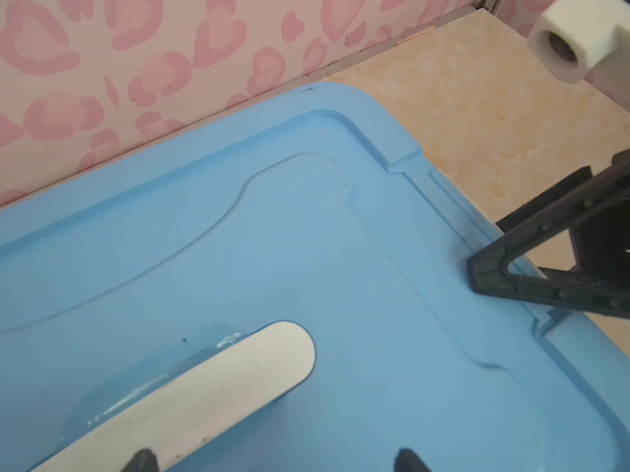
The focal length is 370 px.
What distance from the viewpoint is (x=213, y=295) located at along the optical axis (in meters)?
0.150

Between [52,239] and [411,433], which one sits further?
[52,239]

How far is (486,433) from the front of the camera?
0.138m

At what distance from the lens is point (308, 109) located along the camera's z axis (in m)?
0.204

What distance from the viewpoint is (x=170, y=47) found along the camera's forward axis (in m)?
0.385

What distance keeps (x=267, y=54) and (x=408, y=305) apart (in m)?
0.405

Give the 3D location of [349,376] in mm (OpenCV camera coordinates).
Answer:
(12, 50, 141)

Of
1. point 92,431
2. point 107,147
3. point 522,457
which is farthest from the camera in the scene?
point 107,147

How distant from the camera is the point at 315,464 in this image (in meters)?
0.123

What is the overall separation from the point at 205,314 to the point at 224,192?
59mm

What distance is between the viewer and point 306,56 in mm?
513

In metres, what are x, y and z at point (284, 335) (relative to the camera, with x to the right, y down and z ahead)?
(-0.012, 0.036, 0.140)

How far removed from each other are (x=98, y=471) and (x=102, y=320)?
52mm

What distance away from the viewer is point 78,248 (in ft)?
0.511

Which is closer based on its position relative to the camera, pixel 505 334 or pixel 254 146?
pixel 505 334

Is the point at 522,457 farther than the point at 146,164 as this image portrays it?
No

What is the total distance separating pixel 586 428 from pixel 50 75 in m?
0.444

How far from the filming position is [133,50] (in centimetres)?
36.3

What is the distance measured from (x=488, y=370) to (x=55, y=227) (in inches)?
7.62

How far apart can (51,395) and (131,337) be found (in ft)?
0.109

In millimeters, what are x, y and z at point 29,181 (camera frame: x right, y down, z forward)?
(-316, -57, 378)

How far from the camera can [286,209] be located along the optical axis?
0.176 metres

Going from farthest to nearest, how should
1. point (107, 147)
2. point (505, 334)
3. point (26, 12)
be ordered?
point (107, 147) > point (26, 12) > point (505, 334)
